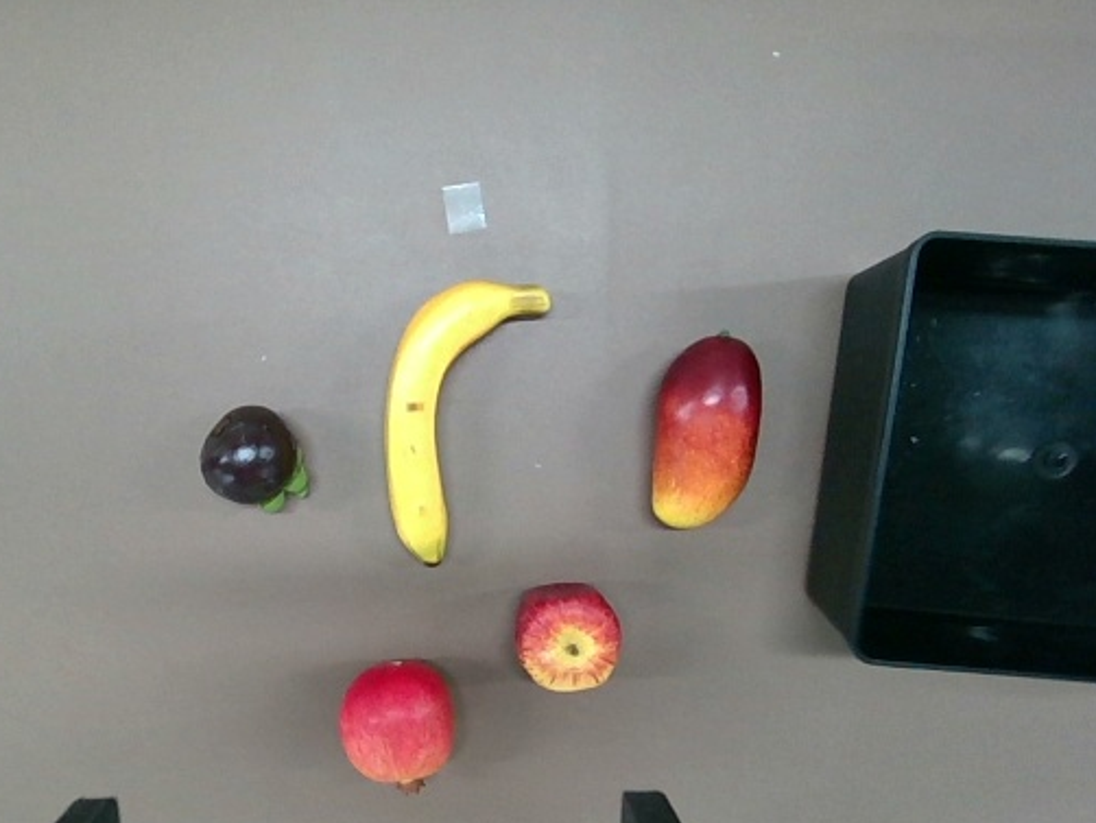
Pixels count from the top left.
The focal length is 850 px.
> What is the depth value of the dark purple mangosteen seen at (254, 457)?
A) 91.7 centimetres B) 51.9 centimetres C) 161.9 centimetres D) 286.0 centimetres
B
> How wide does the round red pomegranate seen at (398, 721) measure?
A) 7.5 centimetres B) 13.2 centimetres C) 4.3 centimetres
A
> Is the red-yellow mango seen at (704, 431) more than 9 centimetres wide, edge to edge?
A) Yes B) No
B
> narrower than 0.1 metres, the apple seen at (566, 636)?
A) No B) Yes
B
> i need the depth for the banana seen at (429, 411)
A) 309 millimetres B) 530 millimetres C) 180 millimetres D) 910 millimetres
B
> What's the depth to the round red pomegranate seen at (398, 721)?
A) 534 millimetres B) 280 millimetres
A
